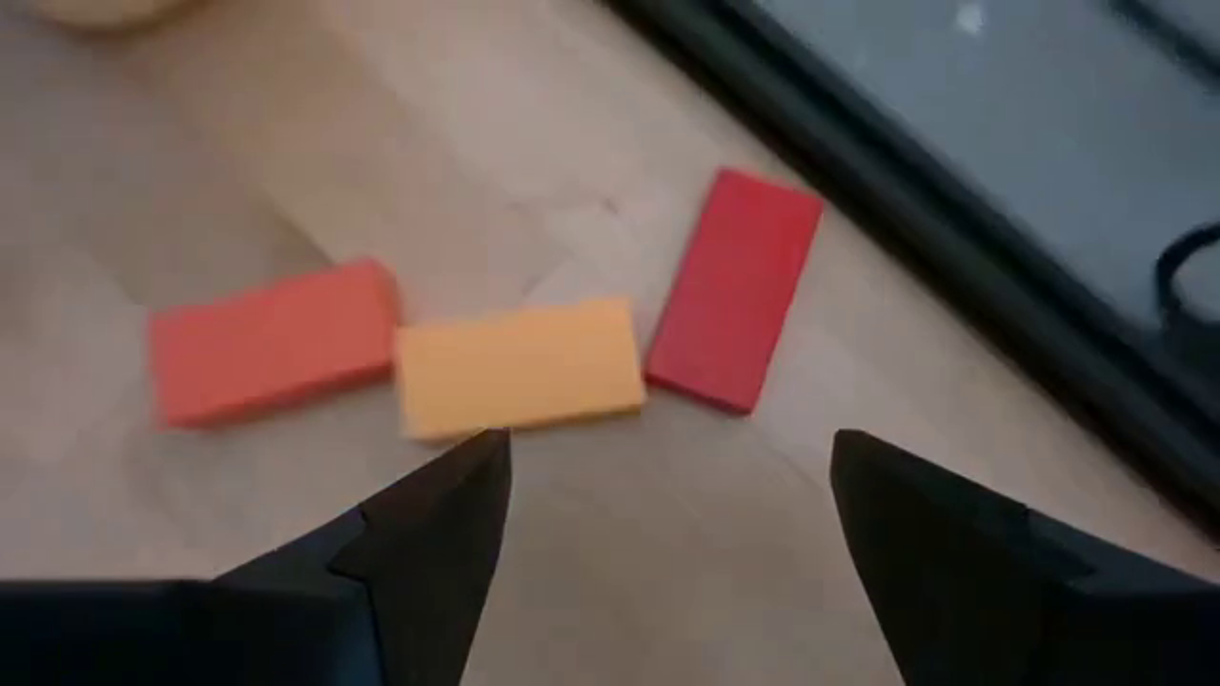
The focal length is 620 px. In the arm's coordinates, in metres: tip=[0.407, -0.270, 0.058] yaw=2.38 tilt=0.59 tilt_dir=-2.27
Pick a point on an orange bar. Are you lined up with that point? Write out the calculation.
Orange bar: at (519, 368)
Going straight down, the gripper lands at: (661, 464)
Gap right in the picture ≈ -0.036 m
Gap up in the picture ≈ 0.023 m
Picture right, in the arm's axes = (cos(yaw), sin(yaw)) = (cos(2.38), sin(2.38)) = (-0.724, 0.690)
Picture up, in the arm's axes = (-sin(yaw), cos(yaw)) = (-0.690, -0.724)
Move = gap right × picture right + gap up × picture up = -0.036 × (-0.724, 0.690) + 0.023 × (-0.690, -0.724) = (0.010, -0.041) m
Target = tip + move = (0.407, -0.270) + (0.010, -0.041) = (0.417, -0.311) m
Distance to move = √(0.010² + (-0.041)²) = 0.042 m
Lined up (within 0.02 m)? 0.042 ≥ 0.02, so no
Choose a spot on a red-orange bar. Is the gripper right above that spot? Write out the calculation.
Red-orange bar: at (273, 340)
Going straight down, the gripper lands at: (661, 464)
Gap right in the picture ≈ -0.098 m
Gap up in the picture ≈ 0.029 m
Picture right, in the arm's axes = (cos(yaw), sin(yaw)) = (cos(2.38), sin(2.38)) = (-0.724, 0.690)
Picture up, in the arm's axes = (-sin(yaw), cos(yaw)) = (-0.690, -0.724)
Move = gap right × picture right + gap up × picture up = -0.098 × (-0.724, 0.690) + 0.029 × (-0.690, -0.724) = (0.051, -0.089) m
Target = tip + move = (0.407, -0.270) + (0.051, -0.089) = (0.458, -0.359) m
Distance to move = √(0.051² + (-0.089)²) = 0.103 m
Lined up (within 0.02 m)? 0.103 ≥ 0.02, so no
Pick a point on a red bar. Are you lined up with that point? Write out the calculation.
Red bar: at (734, 286)
Going straight down, the gripper lands at: (661, 464)
Gap right in the picture ≈ 0.018 m
Gap up in the picture ≈ 0.043 m
Picture right, in the arm's axes = (cos(yaw), sin(yaw)) = (cos(2.38), sin(2.38)) = (-0.724, 0.690)
Picture up, in the arm's axes = (-sin(yaw), cos(yaw)) = (-0.690, -0.724)
Move = gap right × picture right + gap up × picture up = 0.018 × (-0.724, 0.690) + 0.043 × (-0.690, -0.724) = (-0.043, -0.019) m
Target = tip + move = (0.407, -0.270) + (-0.043, -0.019) = (0.364, -0.289) m
Distance to move = √((-0.043)² + (-0.019)²) = 0.047 m
Lined up (within 0.02 m)? 0.047 ≥ 0.02, so no
